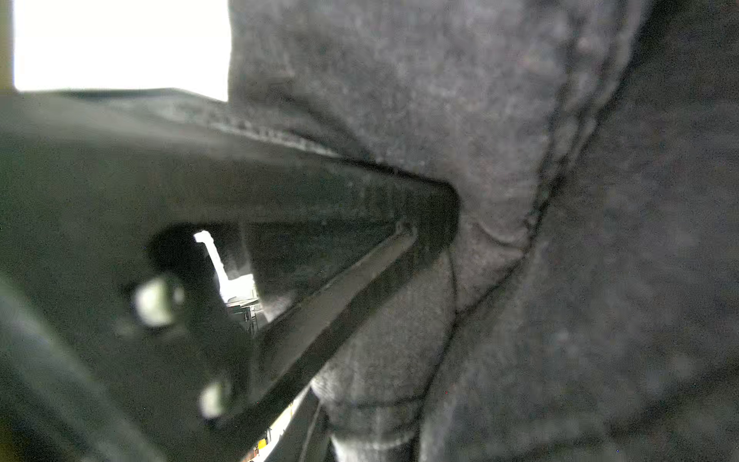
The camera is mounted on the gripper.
pixel (401, 246) camera depth:
0.065 metres
camera range to pixel (375, 411):
0.072 metres
pixel (364, 434) depth:
0.069 metres
pixel (299, 410) range from camera:
0.067 metres
